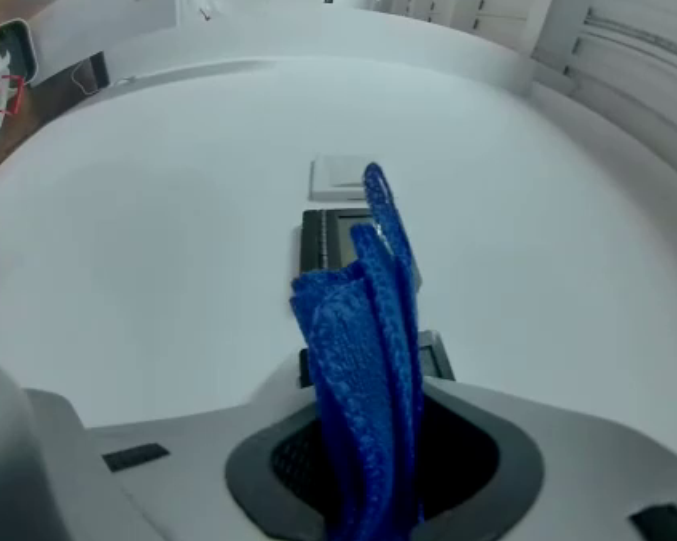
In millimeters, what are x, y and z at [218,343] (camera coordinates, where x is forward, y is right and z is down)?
(156, -80, 47)

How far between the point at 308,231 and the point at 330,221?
0.02 metres

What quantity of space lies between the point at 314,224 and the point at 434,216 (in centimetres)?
12.4

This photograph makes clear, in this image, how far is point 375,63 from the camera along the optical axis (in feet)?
2.94

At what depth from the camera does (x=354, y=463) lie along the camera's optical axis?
6.6 centimetres

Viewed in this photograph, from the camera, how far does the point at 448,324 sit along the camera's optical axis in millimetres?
161

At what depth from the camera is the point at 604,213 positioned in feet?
0.87

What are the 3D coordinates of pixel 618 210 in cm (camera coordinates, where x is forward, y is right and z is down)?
(27.8, 56.2, -12.5)

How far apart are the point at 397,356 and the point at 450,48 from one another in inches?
60.76

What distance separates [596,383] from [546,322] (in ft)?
0.22

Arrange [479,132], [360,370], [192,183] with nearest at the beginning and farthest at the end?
1. [360,370]
2. [192,183]
3. [479,132]

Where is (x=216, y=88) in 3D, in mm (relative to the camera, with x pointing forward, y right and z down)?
(547, -349, -470)

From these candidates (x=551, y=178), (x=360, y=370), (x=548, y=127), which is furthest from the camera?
(x=548, y=127)

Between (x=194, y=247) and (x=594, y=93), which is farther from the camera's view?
(x=594, y=93)

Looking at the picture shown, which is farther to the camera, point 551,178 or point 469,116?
point 469,116

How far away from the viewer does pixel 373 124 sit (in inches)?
15.35

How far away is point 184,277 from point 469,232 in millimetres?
262

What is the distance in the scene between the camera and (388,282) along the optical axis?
8.8 cm

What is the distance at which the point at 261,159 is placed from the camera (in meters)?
0.30

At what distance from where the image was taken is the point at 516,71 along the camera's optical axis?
0.94 metres

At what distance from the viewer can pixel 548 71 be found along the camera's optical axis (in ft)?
3.04

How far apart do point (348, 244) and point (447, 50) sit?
1435 millimetres
